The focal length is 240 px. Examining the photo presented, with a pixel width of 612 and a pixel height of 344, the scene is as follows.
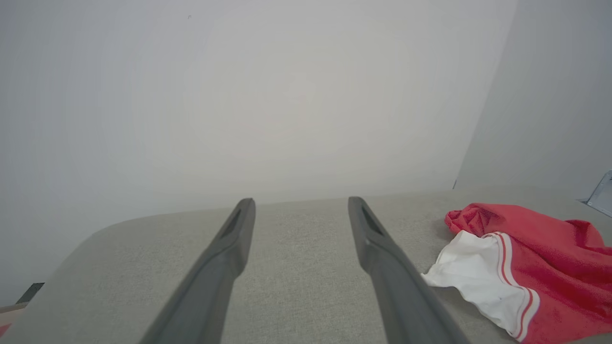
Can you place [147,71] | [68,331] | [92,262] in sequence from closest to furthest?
1. [68,331]
2. [92,262]
3. [147,71]

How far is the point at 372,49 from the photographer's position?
50.5 cm

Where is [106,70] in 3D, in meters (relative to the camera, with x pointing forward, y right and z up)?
(0.433, -0.381, 0.179)

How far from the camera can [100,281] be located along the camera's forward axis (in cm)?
31.3

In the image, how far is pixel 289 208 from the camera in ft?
1.46

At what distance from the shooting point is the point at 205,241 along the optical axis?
0.37 m

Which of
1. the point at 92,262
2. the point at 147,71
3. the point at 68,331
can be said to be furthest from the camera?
the point at 147,71

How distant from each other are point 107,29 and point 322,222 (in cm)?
51.7

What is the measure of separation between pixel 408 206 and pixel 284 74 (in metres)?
0.36

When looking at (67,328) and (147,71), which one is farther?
(147,71)

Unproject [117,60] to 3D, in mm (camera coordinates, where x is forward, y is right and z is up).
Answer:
(430, -356, 196)

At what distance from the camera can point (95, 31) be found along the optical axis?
1.321ft

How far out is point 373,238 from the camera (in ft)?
0.25

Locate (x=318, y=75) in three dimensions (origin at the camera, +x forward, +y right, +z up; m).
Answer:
(0.509, 0.027, 0.192)

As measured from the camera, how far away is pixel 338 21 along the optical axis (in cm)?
47.0

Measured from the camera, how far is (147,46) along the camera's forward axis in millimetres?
430

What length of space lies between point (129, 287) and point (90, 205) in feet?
1.21

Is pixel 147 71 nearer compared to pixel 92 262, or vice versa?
pixel 92 262

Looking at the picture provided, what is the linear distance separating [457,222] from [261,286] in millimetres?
296

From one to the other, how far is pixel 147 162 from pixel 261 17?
15.51 inches

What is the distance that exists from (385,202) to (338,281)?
8.26 inches

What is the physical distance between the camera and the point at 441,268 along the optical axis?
29.6 centimetres

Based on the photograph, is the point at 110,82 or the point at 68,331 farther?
the point at 110,82
